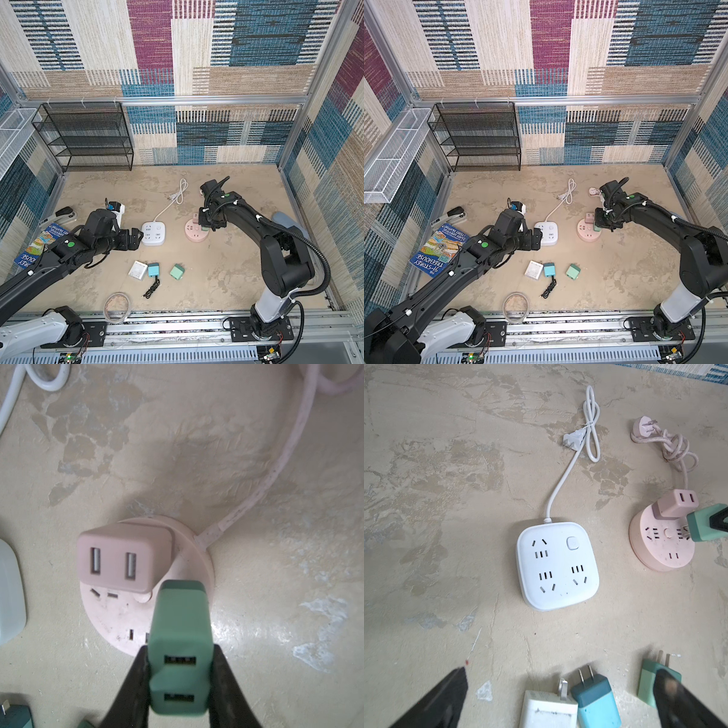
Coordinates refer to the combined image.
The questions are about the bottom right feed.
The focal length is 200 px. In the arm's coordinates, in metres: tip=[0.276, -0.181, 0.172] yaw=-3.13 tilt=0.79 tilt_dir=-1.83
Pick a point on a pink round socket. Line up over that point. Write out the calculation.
Pink round socket: pixel (662, 550)
Going straight down, the gripper lands at: (523, 625)
Error right in the image ≈ 0.198 m
Error up in the image ≈ 0.095 m
Image right, in the arm's axes = (cos(yaw), sin(yaw)) = (cos(-3.13), sin(-3.13)) = (-1.000, -0.012)
Image up, in the arm's axes = (-sin(yaw), cos(yaw)) = (0.012, -1.000)
Move = error right × image right + error up × image up = 0.198 × (-1.000, -0.012) + 0.095 × (0.012, -1.000) = (-0.197, -0.097) m
Target = tip + move = (0.276, -0.181) + (-0.197, -0.097) = (0.079, -0.278) m
Distance to move = √((-0.197)² + (-0.097)²) = 0.220 m
Lined up already (within 0.02 m)? 0.220 ≥ 0.02, so no
